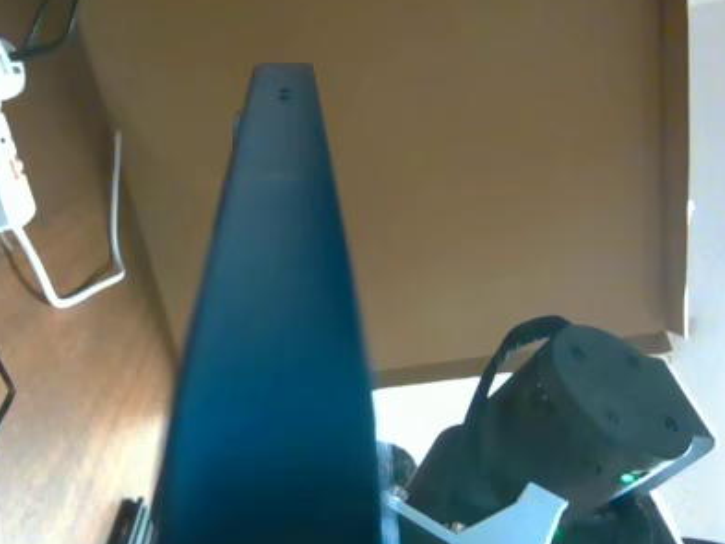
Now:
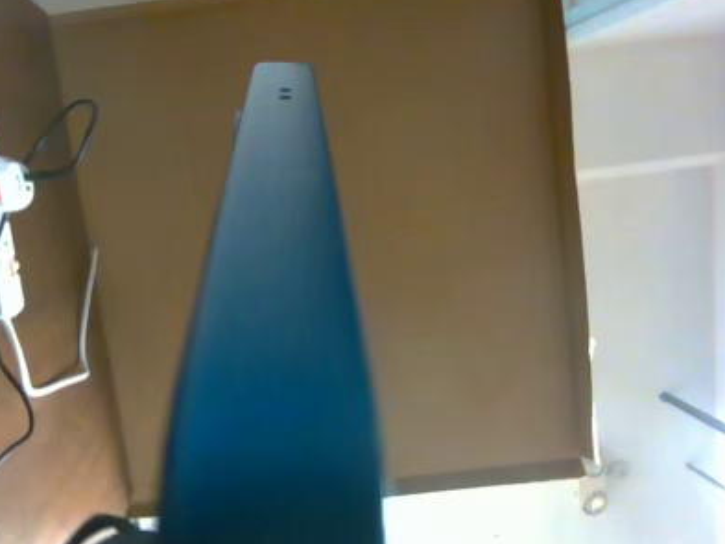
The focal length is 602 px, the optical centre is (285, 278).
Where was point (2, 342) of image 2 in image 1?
[17, 253]
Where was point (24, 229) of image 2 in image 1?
[31, 117]
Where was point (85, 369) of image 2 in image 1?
[121, 269]
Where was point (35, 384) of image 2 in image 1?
[63, 294]
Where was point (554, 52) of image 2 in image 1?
out of view
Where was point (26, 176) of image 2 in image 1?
[12, 54]
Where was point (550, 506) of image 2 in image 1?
hidden
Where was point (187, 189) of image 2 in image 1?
[212, 55]
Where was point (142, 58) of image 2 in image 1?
out of view
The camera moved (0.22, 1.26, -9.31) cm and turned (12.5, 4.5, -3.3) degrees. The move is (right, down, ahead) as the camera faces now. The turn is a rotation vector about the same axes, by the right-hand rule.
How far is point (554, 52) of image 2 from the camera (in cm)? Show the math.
Match in image 1: out of view, so can't triangulate
Estimated depth ≈ 92.7 cm
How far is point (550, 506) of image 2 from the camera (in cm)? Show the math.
Match in image 1: hidden, so can't triangulate
Estimated depth ≈ 280.3 cm
